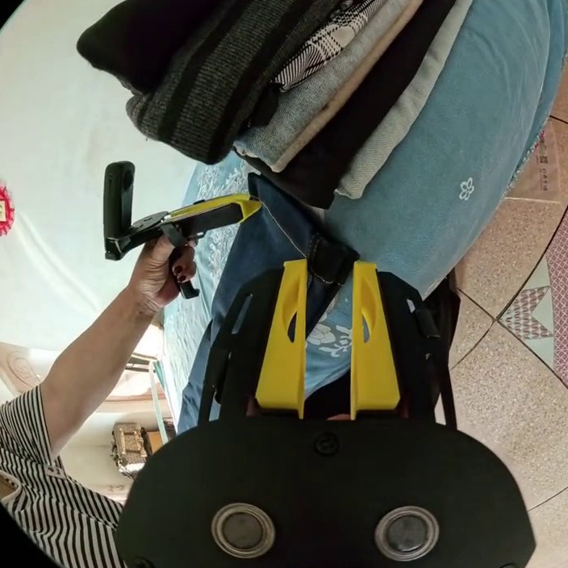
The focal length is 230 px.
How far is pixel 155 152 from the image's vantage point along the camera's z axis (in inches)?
36.49

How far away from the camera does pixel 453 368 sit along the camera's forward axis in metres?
0.66

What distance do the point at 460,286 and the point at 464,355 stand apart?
26.9cm

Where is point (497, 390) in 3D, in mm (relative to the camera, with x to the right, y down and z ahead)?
(730, 406, 516)

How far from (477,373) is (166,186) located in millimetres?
1644

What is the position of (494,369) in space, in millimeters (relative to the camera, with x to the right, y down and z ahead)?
(723, 327, 538)

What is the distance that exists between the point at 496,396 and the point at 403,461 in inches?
36.77

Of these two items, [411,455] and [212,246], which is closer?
[411,455]

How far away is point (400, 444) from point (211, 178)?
824 mm

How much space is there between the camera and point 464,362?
2.088 ft

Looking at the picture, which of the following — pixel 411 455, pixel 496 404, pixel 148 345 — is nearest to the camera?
pixel 411 455

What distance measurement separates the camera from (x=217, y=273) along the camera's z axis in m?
0.56

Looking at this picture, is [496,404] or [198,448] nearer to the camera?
[198,448]

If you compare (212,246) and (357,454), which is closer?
(357,454)

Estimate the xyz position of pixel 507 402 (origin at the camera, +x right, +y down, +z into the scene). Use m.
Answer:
(0.756, 0.448, 0.477)

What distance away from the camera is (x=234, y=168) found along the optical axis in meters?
0.55

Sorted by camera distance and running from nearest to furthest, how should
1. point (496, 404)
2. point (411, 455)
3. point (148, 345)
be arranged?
point (411, 455) → point (496, 404) → point (148, 345)

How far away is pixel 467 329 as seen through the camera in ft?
2.10

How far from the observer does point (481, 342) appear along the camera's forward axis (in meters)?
0.59

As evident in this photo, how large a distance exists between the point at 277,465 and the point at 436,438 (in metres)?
0.04

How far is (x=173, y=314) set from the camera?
3.816 ft

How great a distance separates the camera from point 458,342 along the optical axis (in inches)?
26.04

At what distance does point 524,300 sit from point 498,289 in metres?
0.12
